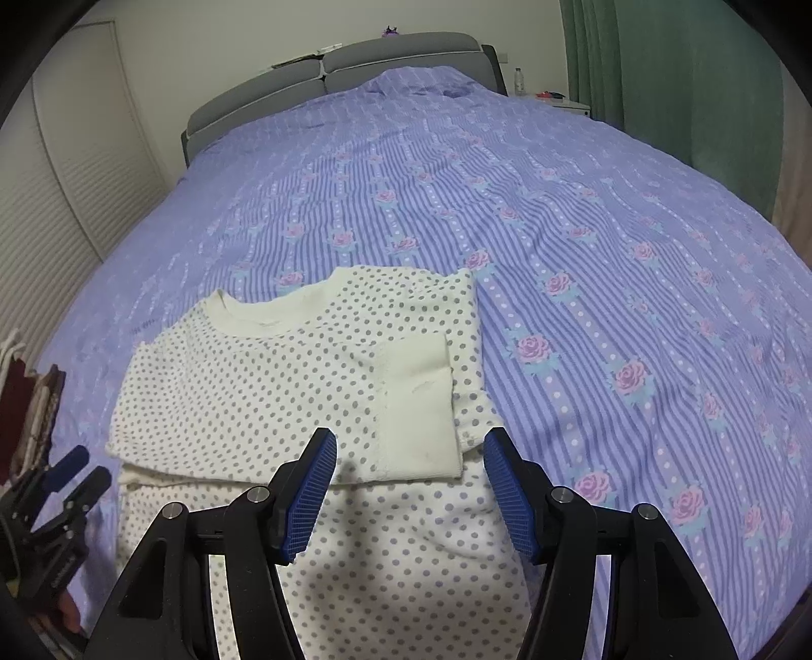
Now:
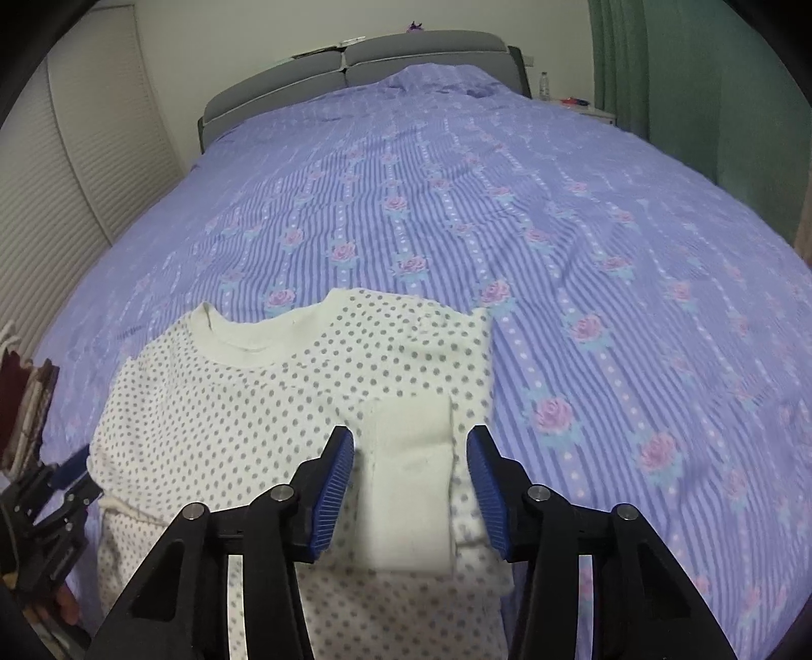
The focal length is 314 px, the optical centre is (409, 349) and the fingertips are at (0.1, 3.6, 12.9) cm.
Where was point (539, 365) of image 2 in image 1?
[517, 312]
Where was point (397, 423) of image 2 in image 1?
[403, 357]
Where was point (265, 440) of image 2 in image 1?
[288, 389]
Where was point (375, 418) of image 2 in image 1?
[385, 355]
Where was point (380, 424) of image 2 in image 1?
[389, 359]
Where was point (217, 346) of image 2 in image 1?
[234, 323]
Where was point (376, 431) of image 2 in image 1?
[386, 365]
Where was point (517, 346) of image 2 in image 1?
[498, 299]
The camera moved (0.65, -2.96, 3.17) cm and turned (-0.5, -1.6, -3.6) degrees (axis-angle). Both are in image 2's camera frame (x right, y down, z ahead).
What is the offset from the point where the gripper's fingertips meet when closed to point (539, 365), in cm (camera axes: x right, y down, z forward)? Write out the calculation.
Same point in image 1: (517, 312)
Lens distortion: small
With the camera's turn undone = (517, 312) rotated by (0.5, 1.6, 3.6) degrees = (529, 316)
Disparity in y = 316 - 365 = -49 px
Pixels from centre = 316 - 349 = -33 px
Depth = (focal length * move down - pixels from centre * move ahead) / disparity = (314 * (-2.96) - (-33) * 3.17) / (-49) = (-929.44 - (-104.61)) / (-49) = -824.83 / (-49) = 16.8 cm
Right of the camera ≈ 7.4 cm
Down from the camera ≈ 0.9 cm
Offset = (right, down, depth) - fingertips = (7.4, 0.9, 16.8) - (0.1, 3.6, 12.9) = (7.3, -2.7, 3.9) cm
Would closing now pinch that exact spot? no
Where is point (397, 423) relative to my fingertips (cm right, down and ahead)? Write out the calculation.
Same point in image 1: (403, 357)
Lens distortion: small
With the camera's turn undone = (403, 357) rotated by (0.5, 1.6, 3.6) degrees = (411, 354)
Disparity in y = 354 - 423 = -69 px
Pixels from centre = 354 - 349 = 5 px
Depth = (focal length * move down - pixels from centre * move ahead) / disparity = (314 * (-2.96) - 5 * 3.17) / (-69) = (-929.44 - 15.85) / (-69) = -945.29 / (-69) = 13.7 cm
Right of the camera = (x - centre x) * depth / focal length = (397 - 409) * 13.7 / 314 = -0.5 cm
Down from the camera = (y - centre y) * depth / focal length = (423 - 349) * 13.7 / 314 = 3.2 cm
Offset = (right, down, depth) - fingertips = (-0.5, 3.2, 13.7) - (0.1, 3.6, 12.9) = (-0.6, -0.4, 0.8) cm
Would closing now pinch that exact spot? maybe
